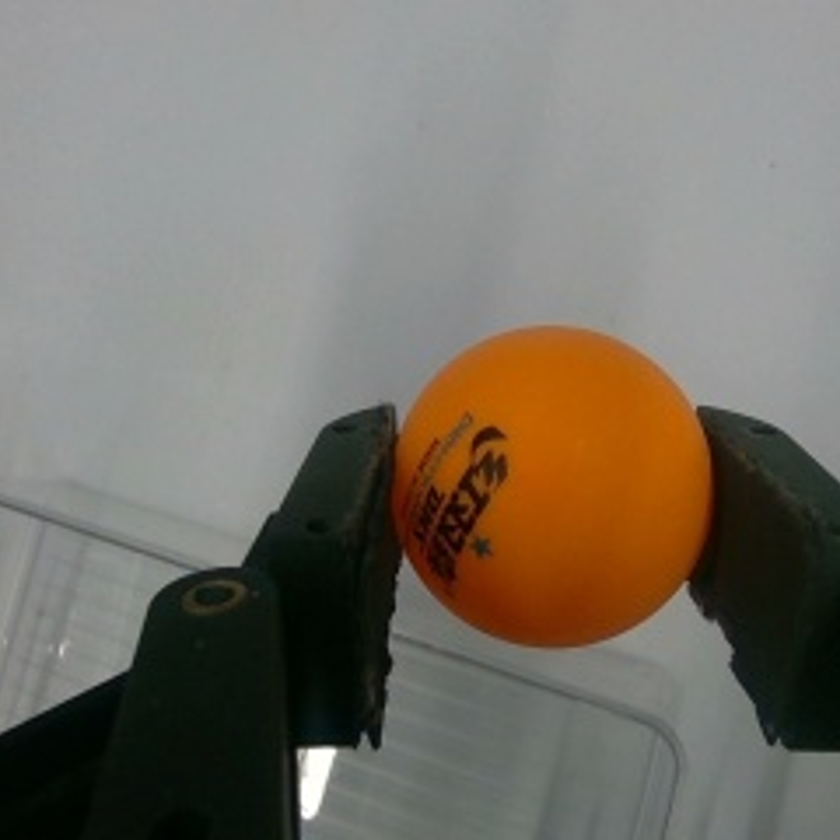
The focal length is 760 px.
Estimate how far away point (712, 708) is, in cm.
24.0
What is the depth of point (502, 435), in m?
0.076
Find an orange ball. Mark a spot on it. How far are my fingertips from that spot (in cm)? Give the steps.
Where the fingertips would meet: at (544, 471), depth ~ 11.4 cm
Orange ball: at (554, 463), depth ~ 7.4 cm
Forward = object depth - fingertip depth = 7.4 - 11.4 = -4.0 cm
Right of the fingertips ~ -0.2 cm
Down from the fingertips ~ -0.3 cm
Straight-line distance = sqrt(forward**2 + right**2 + down**2) = sqrt((-4.0)**2 + (-0.2)**2 + (-0.3)**2) = 4.0 cm
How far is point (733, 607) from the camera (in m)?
0.083
